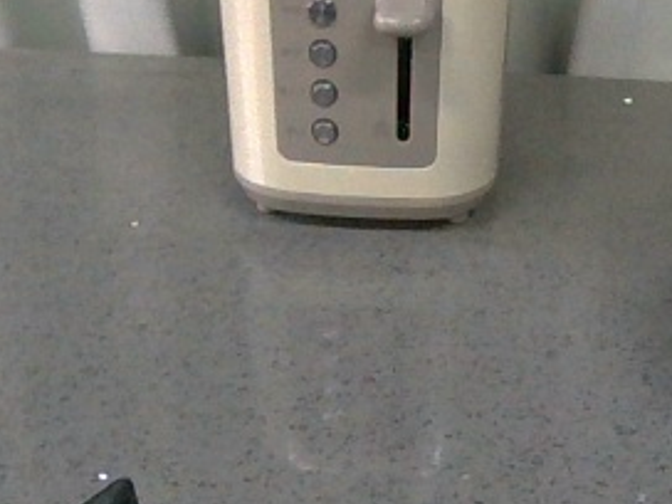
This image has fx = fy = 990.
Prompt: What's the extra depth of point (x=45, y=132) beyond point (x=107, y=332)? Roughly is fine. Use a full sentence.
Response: The offset in depth of point (x=45, y=132) relative to point (x=107, y=332) is 22cm.

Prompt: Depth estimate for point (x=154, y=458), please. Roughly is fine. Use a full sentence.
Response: From the viewpoint of this photo, point (x=154, y=458) is 40cm away.

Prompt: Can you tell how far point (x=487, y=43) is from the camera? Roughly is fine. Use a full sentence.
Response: Point (x=487, y=43) has a depth from the camera of 49cm.

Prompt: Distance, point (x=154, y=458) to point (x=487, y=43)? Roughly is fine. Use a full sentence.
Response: distance from point (x=154, y=458) to point (x=487, y=43) is roughly 26cm

